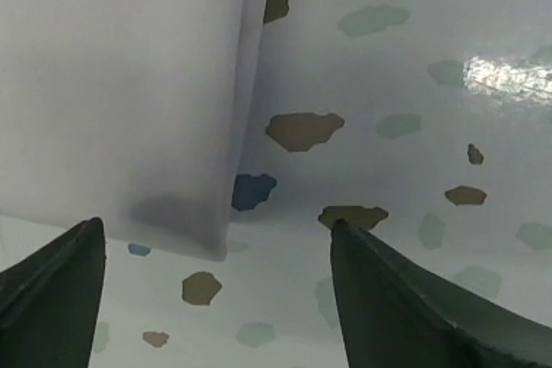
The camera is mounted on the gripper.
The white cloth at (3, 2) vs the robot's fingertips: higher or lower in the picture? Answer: higher
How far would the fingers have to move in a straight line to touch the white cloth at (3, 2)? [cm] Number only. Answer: 8.2
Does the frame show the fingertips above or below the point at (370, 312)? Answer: above
